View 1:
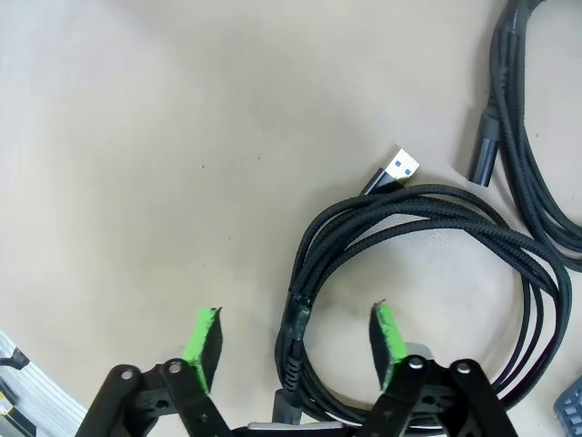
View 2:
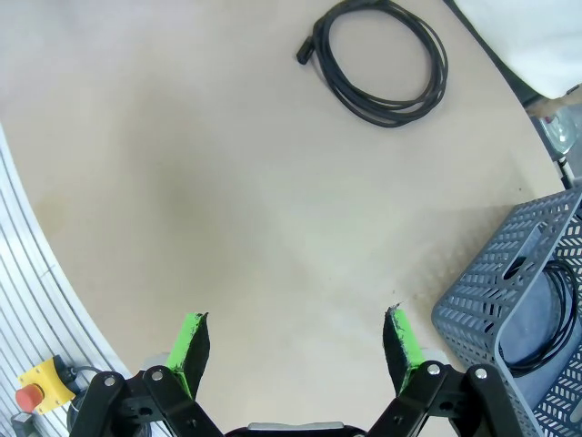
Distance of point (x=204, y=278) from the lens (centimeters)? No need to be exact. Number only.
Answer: 31
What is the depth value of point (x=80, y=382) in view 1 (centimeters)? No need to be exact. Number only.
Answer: 21
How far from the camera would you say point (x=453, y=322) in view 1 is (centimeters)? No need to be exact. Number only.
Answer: 16
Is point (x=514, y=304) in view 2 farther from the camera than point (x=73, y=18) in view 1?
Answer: Yes
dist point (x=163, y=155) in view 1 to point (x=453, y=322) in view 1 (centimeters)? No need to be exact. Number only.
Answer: 17
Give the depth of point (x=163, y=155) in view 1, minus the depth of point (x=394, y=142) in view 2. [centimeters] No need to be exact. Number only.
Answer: -19
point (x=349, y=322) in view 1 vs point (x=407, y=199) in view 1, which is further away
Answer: point (x=349, y=322) in view 1
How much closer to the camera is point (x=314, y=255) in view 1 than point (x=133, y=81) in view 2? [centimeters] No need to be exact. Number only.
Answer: 17
